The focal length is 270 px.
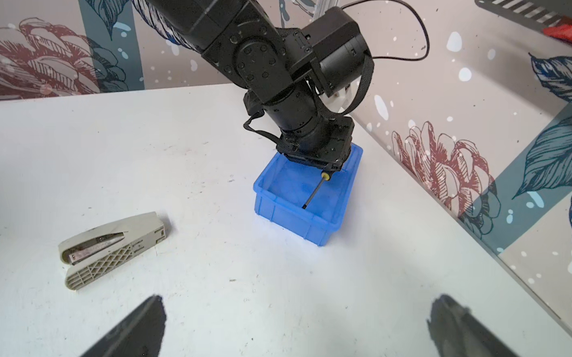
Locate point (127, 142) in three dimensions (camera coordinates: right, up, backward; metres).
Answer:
(-0.267, 0.060, -0.470)

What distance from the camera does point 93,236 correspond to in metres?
0.33

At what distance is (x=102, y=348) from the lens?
7.6 cm

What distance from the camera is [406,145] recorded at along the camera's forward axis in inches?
24.24

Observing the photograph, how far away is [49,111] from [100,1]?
0.21 m

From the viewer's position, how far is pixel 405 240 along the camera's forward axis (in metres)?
0.46

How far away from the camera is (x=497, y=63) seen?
437mm

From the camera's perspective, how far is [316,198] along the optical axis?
471 mm

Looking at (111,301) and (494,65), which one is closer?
(111,301)

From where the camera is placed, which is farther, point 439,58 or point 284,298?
point 439,58

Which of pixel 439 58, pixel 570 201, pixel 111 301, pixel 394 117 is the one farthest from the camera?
pixel 394 117

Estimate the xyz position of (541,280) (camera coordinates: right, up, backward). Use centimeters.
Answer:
(43.6, -16.1, -45.6)

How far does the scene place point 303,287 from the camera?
1.220 feet

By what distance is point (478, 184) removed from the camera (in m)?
0.51

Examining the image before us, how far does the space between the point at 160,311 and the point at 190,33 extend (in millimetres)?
180

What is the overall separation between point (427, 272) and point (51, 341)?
0.47m

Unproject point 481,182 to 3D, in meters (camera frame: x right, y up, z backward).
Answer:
(0.374, -0.006, -0.502)

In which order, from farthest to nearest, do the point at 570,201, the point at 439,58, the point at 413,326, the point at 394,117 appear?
the point at 394,117, the point at 439,58, the point at 570,201, the point at 413,326

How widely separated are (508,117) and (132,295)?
2.000 ft

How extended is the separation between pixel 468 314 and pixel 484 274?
0.47m

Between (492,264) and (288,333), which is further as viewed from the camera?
(492,264)

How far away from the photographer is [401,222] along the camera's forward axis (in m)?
0.48

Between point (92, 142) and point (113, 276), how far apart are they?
0.23 m
